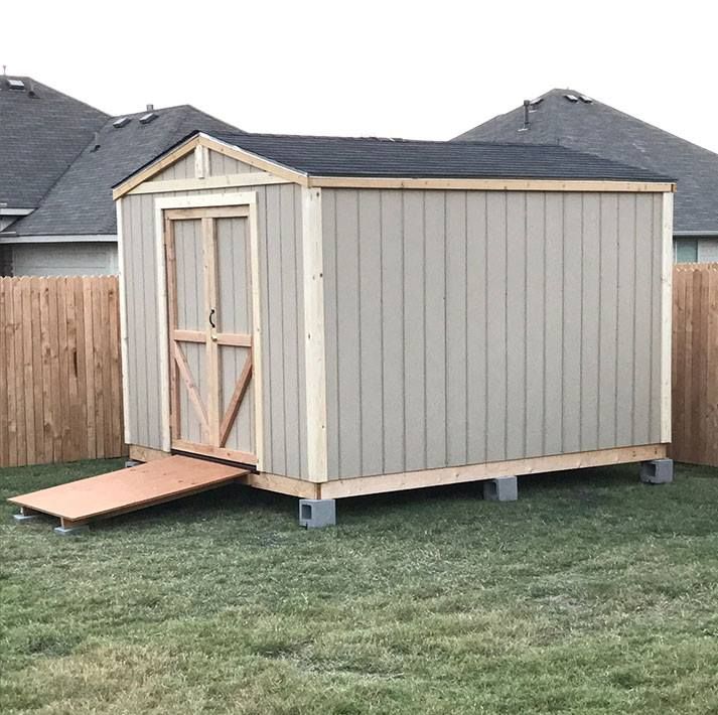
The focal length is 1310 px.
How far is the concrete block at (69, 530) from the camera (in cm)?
885.2
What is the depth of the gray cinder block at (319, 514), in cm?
893.0
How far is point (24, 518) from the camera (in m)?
9.359
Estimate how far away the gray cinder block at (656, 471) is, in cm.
1068.0
